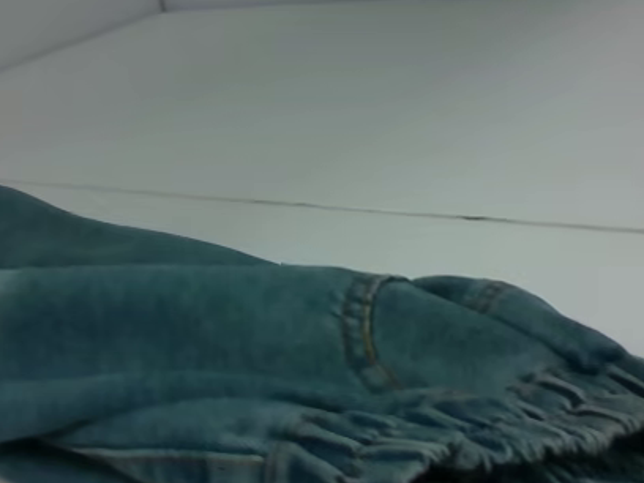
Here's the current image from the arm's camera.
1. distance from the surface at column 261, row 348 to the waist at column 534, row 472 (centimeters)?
Roughly 11.6 centimeters in a straight line.
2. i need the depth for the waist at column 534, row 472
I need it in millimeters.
It's roughly 269 millimeters from the lens.
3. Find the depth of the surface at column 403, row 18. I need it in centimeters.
I'd say 102.7 centimeters.
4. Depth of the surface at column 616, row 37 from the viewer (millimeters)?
Close to 832 millimeters.
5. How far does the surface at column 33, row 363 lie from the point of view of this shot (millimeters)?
It's 377 millimeters away.
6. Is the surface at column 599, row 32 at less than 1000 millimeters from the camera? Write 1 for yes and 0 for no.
1
